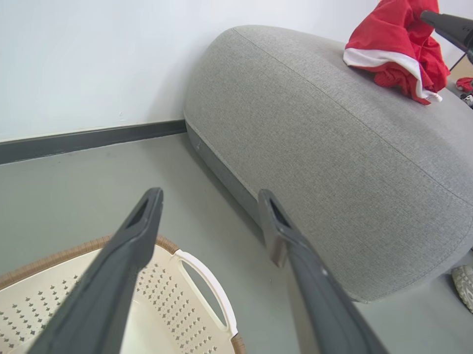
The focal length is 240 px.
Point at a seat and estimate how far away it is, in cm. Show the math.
Pixel: (335, 172)
Opposite edges: (213, 42), (468, 249)
Apparent size = √((468 − 213)² + (249 − 42)²) = 328 px
True size ≈ 50.3 cm
Distance = focal length × true size ÷ apparent size = 240 × 50.3 ÷ 328 = 36.8 cm
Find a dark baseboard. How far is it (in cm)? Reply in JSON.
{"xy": [30, 149], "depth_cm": 44.3}
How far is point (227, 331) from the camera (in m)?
0.262
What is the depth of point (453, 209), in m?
0.276
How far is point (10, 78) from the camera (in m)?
0.348
